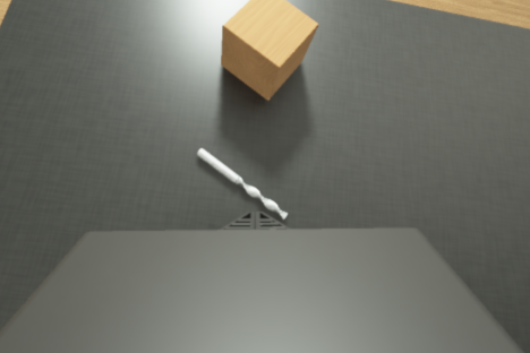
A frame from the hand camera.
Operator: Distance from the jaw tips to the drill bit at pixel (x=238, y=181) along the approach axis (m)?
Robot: Approx. 0.050 meters
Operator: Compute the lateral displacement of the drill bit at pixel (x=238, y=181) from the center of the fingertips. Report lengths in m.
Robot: Left 0.010 meters
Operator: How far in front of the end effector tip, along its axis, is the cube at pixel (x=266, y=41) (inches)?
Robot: Approx. 2.6 inches
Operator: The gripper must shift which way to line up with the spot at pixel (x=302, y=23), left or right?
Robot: Right
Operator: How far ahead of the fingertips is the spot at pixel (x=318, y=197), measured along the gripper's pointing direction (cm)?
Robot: Approx. 5.3 centimeters
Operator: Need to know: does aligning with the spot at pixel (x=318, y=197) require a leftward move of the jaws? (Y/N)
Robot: N
